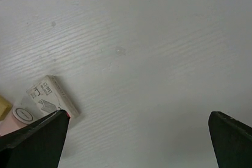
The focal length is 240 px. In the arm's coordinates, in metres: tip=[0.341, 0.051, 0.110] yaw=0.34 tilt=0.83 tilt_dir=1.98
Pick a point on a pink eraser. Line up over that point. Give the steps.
Pink eraser: pixel (20, 116)
Going straight down, the gripper lands at: (146, 99)
Offset right in the picture ≈ -0.132 m
Offset up in the picture ≈ -0.016 m
Picture right, in the arm's axes = (cos(yaw), sin(yaw)) = (cos(0.34), sin(0.34)) = (0.943, 0.333)
Picture up, in the arm's axes = (-sin(yaw), cos(yaw)) = (-0.333, 0.943)
Move = offset right * picture right + offset up * picture up = -0.132 * (0.943, 0.333) + (-0.016) * (-0.333, 0.943) = (-0.119, -0.059) m
Goal = tip + move = (0.341, 0.051) + (-0.119, -0.059) = (0.222, -0.008) m
Distance to move = sqrt((-0.119)^2 + (-0.059)^2) = 0.133 m
Lined up to begin with (within 0.02 m)? 0.133 >= 0.02, so no
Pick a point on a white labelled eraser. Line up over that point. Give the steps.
White labelled eraser: pixel (54, 96)
Going straight down, the gripper lands at: (146, 99)
Offset right in the picture ≈ -0.096 m
Offset up in the picture ≈ 0.004 m
Picture right, in the arm's axes = (cos(yaw), sin(yaw)) = (cos(0.34), sin(0.34)) = (0.943, 0.333)
Picture up, in the arm's axes = (-sin(yaw), cos(yaw)) = (-0.333, 0.943)
Move = offset right * picture right + offset up * picture up = -0.096 * (0.943, 0.333) + 0.004 * (-0.333, 0.943) = (-0.092, -0.028) m
Goal = tip + move = (0.341, 0.051) + (-0.092, -0.028) = (0.249, 0.023) m
Distance to move = sqrt((-0.092)^2 + (-0.028)^2) = 0.096 m
Lined up to begin with (within 0.02 m)? 0.096 >= 0.02, so no
